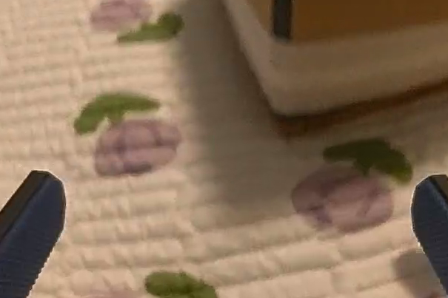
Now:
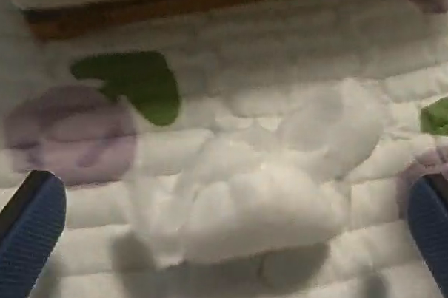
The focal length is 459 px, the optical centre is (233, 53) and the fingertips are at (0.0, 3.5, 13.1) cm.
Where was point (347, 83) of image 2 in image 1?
out of view
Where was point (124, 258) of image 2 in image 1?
[403, 269]
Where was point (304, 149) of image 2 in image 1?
out of view
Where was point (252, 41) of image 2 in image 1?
[439, 122]
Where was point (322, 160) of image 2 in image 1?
out of view
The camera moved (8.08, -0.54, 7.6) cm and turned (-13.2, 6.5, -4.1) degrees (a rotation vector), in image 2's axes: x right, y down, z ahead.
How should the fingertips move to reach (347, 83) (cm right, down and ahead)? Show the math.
Same point in image 1: out of view, so can't triangulate
Depth ≈ 12.9 cm
Right of the camera = (x - centre x) · depth / focal length = (347 - 233) · 12.9 / 459 = 3.2 cm
Down from the camera = (y - centre y) · depth / focal length = (83 - 53) · 12.9 / 459 = 0.8 cm
From the fingertips = (right, down, depth) - fingertips = (3.2, 0.8, 12.9) - (0.0, 3.5, 13.1) = (3.2, -2.7, -0.2) cm
Is that point where the fingertips would close? no
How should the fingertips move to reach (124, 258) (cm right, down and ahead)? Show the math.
Same point in image 1: (403, 269)
Lens distortion: too large to triangulate
Depth ≈ 12.7 cm
Right of the camera ≈ -3.3 cm
Down from the camera ≈ 6.3 cm
From the fingertips = (right, down, depth) - fingertips = (-3.3, 6.3, 12.7) - (0.0, 3.5, 13.1) = (-3.3, 2.8, -0.4) cm
Is that point where the fingertips would close? no
